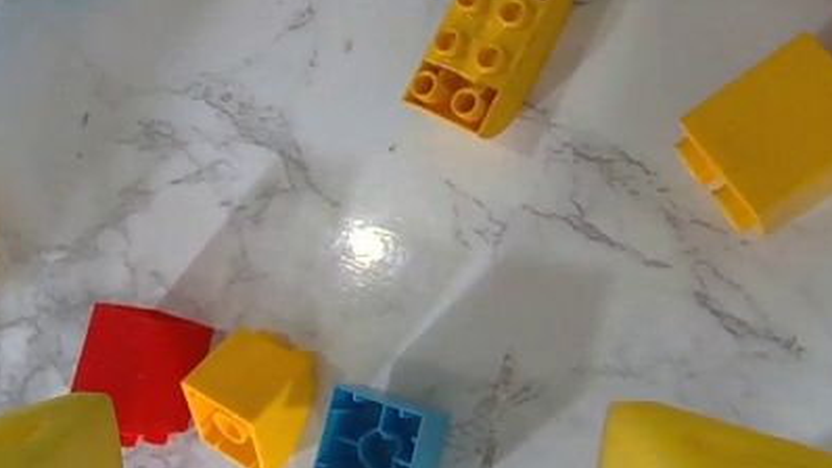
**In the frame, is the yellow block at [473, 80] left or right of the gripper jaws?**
right

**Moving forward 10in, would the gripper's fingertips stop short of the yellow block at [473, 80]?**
no

